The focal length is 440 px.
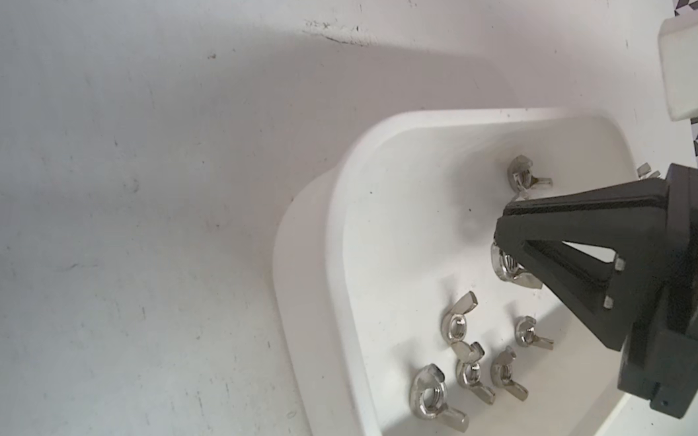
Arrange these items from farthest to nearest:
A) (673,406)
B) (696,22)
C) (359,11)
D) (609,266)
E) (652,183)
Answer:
(359,11) → (609,266) → (652,183) → (673,406) → (696,22)

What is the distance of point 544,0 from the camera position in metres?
0.33

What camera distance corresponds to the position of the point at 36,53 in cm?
16.3

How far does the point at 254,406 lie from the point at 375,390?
0.174 ft

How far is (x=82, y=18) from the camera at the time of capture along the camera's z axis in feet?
0.56

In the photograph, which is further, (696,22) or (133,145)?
(133,145)

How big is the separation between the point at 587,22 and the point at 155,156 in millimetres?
375

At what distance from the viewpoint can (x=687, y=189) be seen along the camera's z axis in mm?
168

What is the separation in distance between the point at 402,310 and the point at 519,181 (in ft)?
0.39

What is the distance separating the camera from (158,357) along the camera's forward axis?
6.67 inches

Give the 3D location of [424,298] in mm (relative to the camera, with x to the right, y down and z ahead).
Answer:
(40, 40, 227)

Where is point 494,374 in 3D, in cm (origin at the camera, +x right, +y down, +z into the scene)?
(8.4, 8.6, 24.5)

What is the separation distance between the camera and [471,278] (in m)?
0.25

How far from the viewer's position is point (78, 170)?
6.48 inches

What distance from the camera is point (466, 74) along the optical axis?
0.27m

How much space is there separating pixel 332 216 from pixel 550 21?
30.3cm

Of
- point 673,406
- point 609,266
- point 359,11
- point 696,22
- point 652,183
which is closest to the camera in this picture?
point 696,22

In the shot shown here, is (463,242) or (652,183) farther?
(463,242)

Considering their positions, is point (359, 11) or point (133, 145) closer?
point (133, 145)

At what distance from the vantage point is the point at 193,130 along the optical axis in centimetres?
18.3

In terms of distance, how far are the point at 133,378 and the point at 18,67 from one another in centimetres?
9.3

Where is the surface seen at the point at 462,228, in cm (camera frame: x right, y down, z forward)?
(6.6, 0.6, 24.7)

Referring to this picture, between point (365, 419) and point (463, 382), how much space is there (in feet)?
0.39
